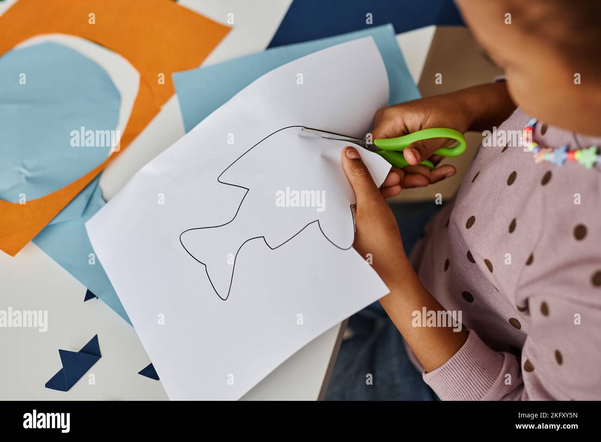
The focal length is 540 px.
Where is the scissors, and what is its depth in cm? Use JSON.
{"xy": [400, 143], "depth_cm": 42.5}
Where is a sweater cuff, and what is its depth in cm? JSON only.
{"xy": [467, 371], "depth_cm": 41.5}
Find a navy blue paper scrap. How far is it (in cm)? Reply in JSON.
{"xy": [74, 365], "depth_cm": 40.5}
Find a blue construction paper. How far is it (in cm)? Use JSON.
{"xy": [259, 64], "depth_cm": 46.9}
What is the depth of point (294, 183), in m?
0.404
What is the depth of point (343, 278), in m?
0.385
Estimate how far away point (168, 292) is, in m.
0.393
